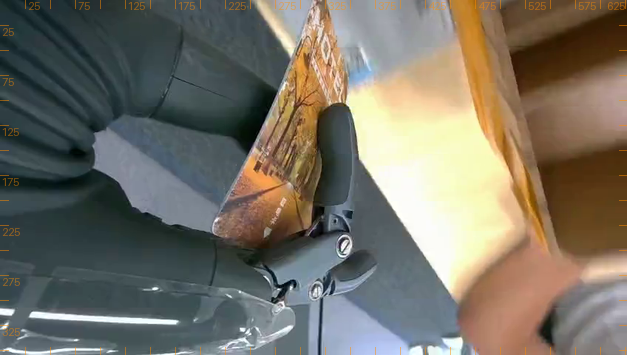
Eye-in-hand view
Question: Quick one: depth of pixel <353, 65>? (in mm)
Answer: 193mm.

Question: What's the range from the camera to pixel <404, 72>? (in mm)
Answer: 226mm.

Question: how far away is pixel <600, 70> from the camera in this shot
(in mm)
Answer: 114mm.

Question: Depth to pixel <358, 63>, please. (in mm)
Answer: 192mm.

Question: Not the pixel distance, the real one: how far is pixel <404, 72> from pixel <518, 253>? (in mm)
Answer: 320mm.

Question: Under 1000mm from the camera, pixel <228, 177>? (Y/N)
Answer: N.

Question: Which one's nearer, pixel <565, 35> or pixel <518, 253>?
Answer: Pixel <565, 35>.

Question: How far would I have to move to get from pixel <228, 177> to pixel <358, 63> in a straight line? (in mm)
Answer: 1294mm.

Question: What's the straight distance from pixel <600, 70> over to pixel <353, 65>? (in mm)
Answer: 116mm.

